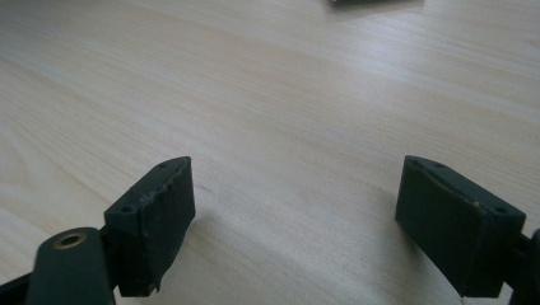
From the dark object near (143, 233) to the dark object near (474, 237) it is 8.5 cm.
